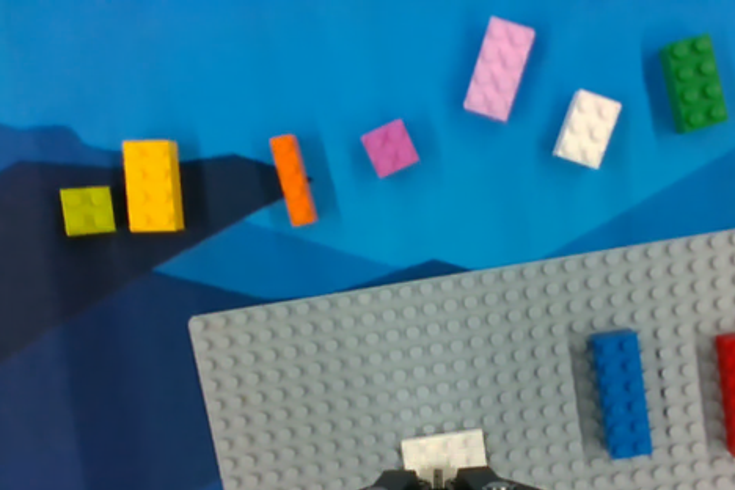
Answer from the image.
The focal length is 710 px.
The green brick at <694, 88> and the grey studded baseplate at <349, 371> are 6.6 inches apart.
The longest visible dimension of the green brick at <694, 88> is 1.2 inches.
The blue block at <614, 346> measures 0.6 inches across.
